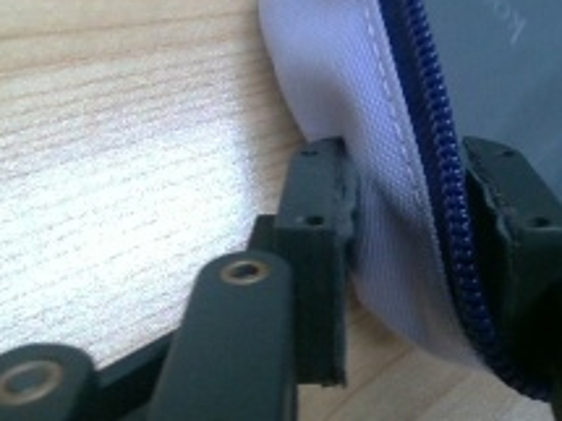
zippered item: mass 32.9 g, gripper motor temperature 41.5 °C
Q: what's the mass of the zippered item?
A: The zippered item's mass is 32.9 g.
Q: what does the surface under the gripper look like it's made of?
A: It looks like light-coloured wood or a wood-grain laminate.
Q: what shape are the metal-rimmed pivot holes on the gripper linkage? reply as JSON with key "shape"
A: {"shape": "round"}
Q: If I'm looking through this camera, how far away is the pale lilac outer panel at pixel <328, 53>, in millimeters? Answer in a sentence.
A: From the viewpoint of this photo, the pale lilac outer panel at pixel <328, 53> is 94 mm away.
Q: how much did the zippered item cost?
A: I can't tell its price from the photo.
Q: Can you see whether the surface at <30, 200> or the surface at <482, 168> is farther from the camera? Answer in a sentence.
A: Of the surface at <30, 200> and the surface at <482, 168>, the more distant from the viewpoint is the surface at <30, 200>.
